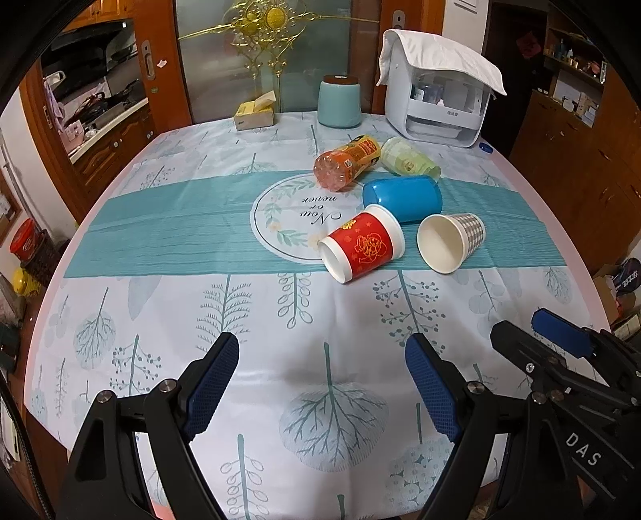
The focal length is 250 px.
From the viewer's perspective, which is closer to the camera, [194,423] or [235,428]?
[194,423]

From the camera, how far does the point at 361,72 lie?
578 mm

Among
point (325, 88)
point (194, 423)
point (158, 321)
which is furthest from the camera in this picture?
point (325, 88)

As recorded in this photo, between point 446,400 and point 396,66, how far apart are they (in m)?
0.656

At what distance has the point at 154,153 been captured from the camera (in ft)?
1.688

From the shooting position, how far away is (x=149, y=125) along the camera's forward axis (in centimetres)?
129.2

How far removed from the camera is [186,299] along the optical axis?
0.262 meters

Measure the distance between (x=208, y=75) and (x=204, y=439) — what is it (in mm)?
869

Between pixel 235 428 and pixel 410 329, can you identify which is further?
pixel 410 329

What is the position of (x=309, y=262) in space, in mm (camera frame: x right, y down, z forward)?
(-12, -11, 297)

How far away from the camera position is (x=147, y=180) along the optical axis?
42.7cm

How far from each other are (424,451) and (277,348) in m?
0.179

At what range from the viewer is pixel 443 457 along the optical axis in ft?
0.536

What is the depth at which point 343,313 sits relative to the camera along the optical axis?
25.8 centimetres

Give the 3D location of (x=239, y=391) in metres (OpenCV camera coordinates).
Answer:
(-0.075, 0.113, 0.206)

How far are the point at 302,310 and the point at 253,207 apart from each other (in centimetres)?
18.9

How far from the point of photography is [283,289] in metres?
0.274

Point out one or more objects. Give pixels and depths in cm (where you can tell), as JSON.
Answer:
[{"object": "towel", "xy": [446, 59]}, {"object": "patterned tablecloth", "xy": [200, 239], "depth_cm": 31.8}, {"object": "blue plastic cup", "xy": [402, 197], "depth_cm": 30.2}, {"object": "red paper cup", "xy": [362, 242], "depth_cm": 24.4}, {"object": "yellow tissue box", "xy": [256, 112], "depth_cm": 52.0}, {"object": "grey checked paper cup", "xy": [450, 239], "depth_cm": 26.9}]
